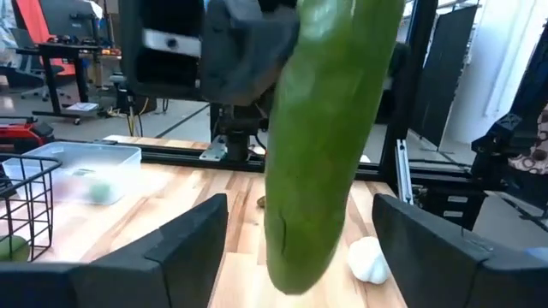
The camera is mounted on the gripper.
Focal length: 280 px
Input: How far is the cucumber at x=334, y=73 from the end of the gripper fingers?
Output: Around 51 millimetres, I'd say.
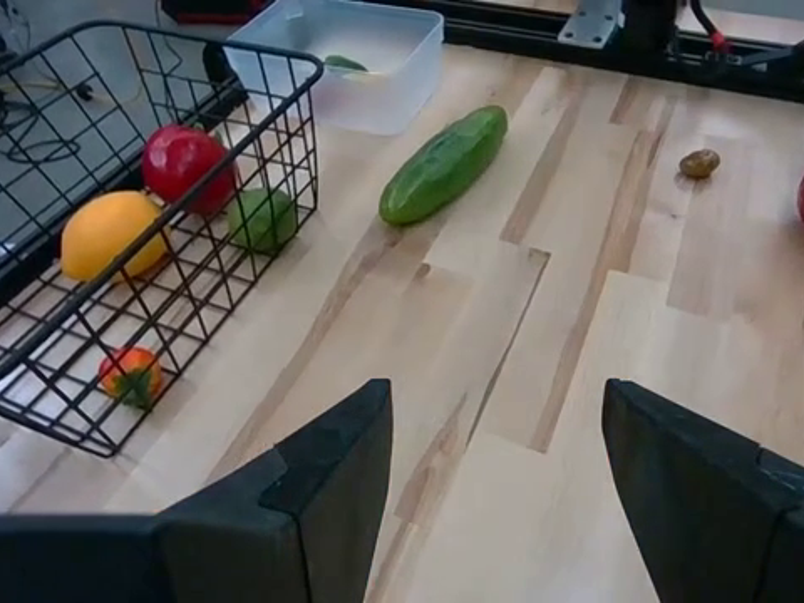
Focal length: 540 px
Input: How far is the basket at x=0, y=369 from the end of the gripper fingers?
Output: Around 218 millimetres, I'd say.
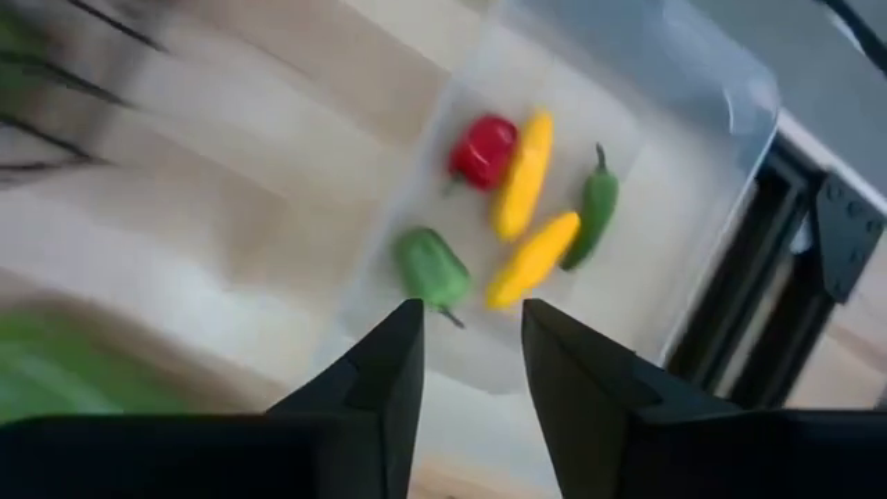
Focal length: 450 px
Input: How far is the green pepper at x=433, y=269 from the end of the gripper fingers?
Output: Around 84 millimetres, I'd say.
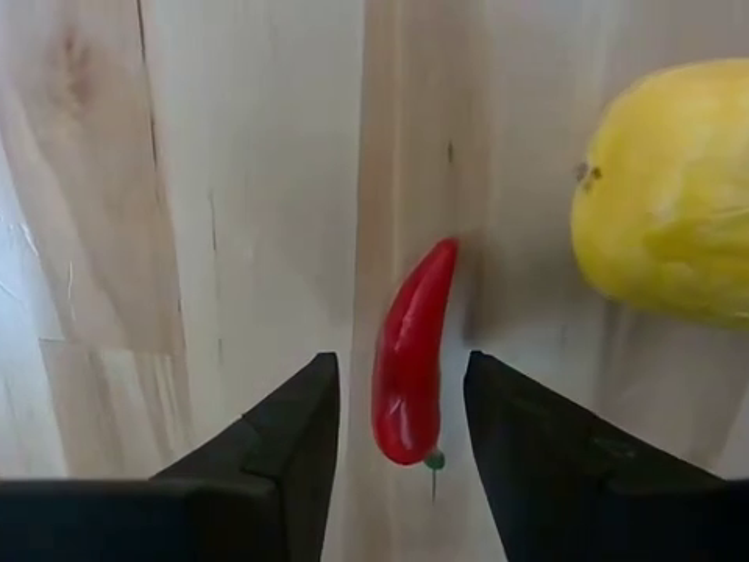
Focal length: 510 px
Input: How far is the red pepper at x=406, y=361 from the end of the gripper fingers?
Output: Around 3 millimetres, I'd say.
